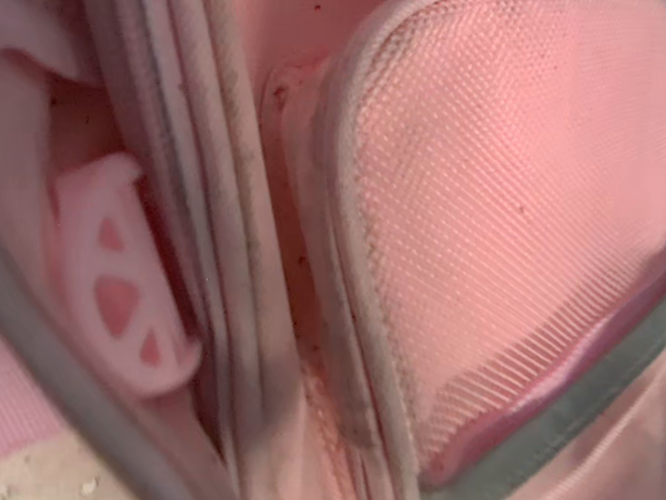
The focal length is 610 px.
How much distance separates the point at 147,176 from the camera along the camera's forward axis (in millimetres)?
100

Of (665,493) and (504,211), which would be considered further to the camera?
(665,493)

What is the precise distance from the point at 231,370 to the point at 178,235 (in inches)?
0.91

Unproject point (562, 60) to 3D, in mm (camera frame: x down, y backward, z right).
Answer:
(-47, -162, 62)

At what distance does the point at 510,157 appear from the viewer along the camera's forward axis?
0.15m

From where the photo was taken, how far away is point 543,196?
15.7 cm

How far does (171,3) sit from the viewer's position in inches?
3.68

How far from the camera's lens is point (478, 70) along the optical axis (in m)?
0.14

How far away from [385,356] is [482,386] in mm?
31

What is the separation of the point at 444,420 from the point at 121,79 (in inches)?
3.56

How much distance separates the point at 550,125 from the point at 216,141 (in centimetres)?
9.8

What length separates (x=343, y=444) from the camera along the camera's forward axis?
0.13 m

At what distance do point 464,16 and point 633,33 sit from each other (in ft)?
0.28

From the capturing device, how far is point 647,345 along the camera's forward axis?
0.18 metres

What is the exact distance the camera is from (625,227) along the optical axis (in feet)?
0.61

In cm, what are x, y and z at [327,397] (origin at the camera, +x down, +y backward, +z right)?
(2.8, -12.7, -0.1)

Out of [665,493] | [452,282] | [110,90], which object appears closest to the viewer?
[110,90]

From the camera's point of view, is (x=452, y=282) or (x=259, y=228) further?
(x=452, y=282)

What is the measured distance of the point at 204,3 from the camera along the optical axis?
0.10 m

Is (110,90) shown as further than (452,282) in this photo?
No

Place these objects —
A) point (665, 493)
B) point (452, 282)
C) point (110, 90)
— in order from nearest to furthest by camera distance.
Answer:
point (110, 90)
point (452, 282)
point (665, 493)

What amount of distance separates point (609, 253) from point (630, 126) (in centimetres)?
3.9

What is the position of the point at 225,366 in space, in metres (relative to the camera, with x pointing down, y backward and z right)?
(0.018, -0.104, -0.018)
